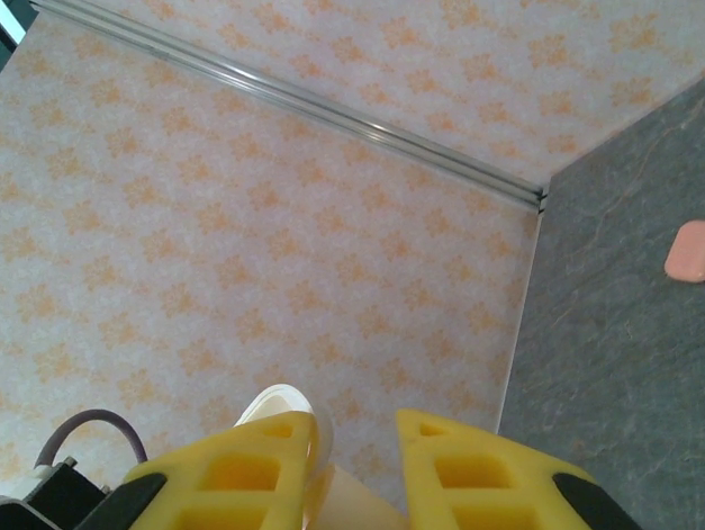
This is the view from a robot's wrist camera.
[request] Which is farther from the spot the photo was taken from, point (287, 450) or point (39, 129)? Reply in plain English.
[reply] The more distant is point (39, 129).
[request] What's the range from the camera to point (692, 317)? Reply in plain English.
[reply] Estimated at 40.5 cm.
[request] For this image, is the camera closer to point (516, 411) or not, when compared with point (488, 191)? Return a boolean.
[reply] True
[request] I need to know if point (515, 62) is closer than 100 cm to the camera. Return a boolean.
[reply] True
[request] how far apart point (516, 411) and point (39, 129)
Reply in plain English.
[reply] About 86.0 cm apart.
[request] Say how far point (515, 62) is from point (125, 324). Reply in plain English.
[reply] Approximately 67.8 cm.
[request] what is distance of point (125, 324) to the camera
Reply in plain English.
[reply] I'd say 67.1 cm.
